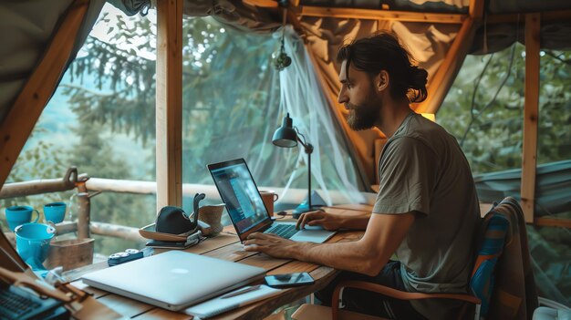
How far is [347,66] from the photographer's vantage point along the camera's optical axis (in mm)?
1845

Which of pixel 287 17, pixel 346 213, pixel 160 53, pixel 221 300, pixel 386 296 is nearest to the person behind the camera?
pixel 221 300

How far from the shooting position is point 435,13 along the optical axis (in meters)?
3.37

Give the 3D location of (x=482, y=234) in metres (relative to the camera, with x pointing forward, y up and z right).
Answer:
(1.55, -0.26, 0.69)

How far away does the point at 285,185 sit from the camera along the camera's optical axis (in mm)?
3617

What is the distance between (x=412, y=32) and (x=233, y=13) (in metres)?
1.47

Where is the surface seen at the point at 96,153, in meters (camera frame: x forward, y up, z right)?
(6.75, 0.10, -2.87)

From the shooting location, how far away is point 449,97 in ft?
19.9

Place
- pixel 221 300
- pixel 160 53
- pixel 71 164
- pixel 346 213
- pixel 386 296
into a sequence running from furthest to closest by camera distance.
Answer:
pixel 71 164 → pixel 346 213 → pixel 160 53 → pixel 386 296 → pixel 221 300

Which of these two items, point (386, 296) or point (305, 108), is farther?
point (305, 108)

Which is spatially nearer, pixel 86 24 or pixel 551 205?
pixel 86 24

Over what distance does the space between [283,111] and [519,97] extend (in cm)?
347

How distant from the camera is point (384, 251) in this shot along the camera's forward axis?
145 cm

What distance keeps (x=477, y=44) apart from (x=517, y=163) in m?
2.43

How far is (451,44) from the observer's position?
343 centimetres

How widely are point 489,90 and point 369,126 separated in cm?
463

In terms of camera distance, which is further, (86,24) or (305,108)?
(305,108)

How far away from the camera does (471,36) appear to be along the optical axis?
336 centimetres

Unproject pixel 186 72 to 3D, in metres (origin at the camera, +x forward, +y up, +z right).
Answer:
(4.71, 0.93, -1.05)

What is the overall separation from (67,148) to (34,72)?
546 centimetres

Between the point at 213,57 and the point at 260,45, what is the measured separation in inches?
23.8

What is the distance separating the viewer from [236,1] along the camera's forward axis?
2.80 m

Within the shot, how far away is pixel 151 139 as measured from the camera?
21.0ft
